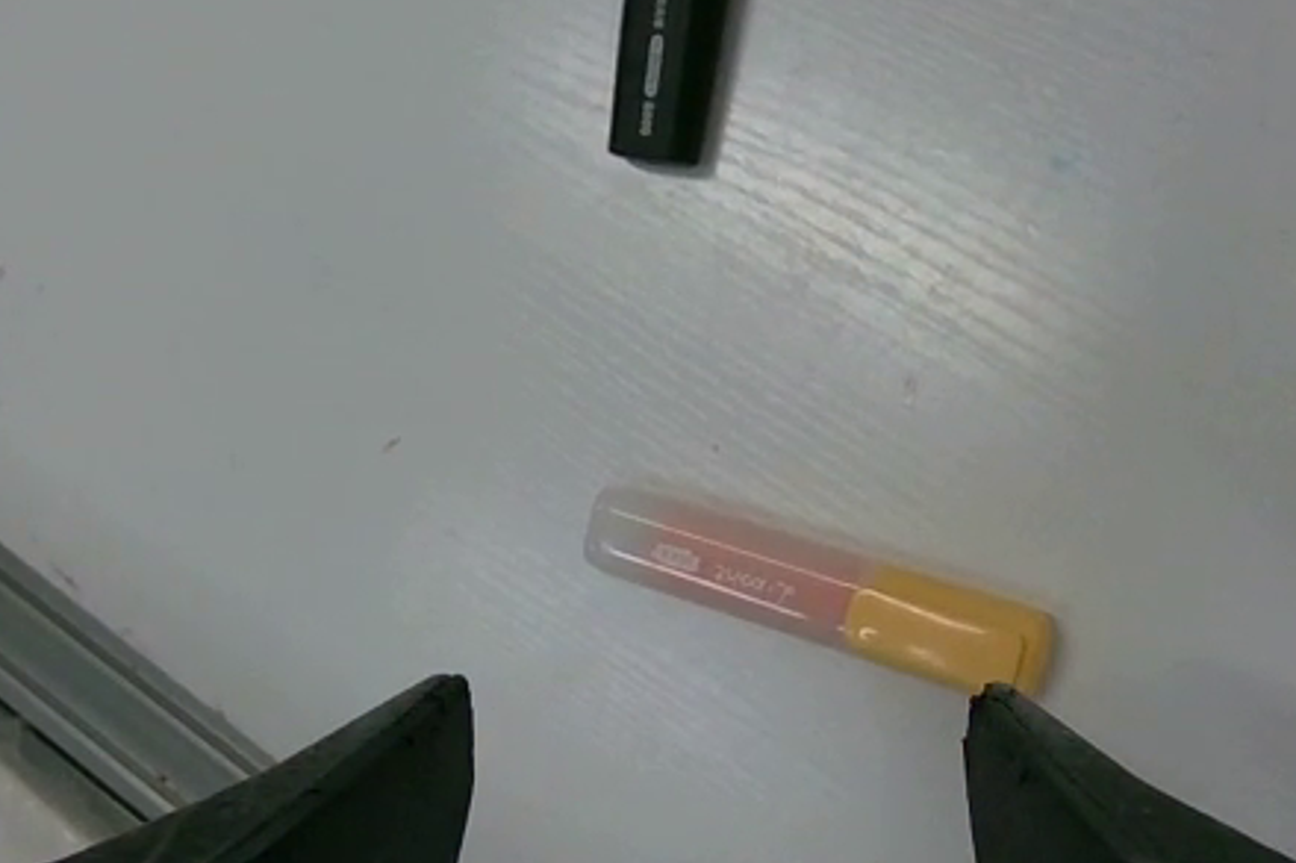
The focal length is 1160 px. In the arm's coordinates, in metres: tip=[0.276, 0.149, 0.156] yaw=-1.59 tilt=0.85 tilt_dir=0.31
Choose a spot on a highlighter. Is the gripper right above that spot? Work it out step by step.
Highlighter: pixel (958, 637)
Going straight down, the gripper lands at: (928, 596)
Error right in the picture ≈ 0.008 m
Error up in the picture ≈ -0.009 m
Picture right, in the arm's axes = (cos(yaw), sin(yaw)) = (cos(-1.59), sin(-1.59)) = (-0.019, -1.000)
Picture up, in the arm's axes = (-sin(yaw), cos(yaw)) = (1.000, -0.019)
Move = error right × picture right + error up × picture up = 0.008 × (-0.019, -1.000) + (-0.009) × (1.000, -0.019) = (-0.009, -0.008) m
New position = tip + move = (0.276, 0.149) + (-0.009, -0.008) = (0.267, 0.141) m
Distance to move = √((-0.009)² + (-0.008)²) = 0.012 m
Lined up (within 0.02 m)? 0.012 < 0.02, so yes
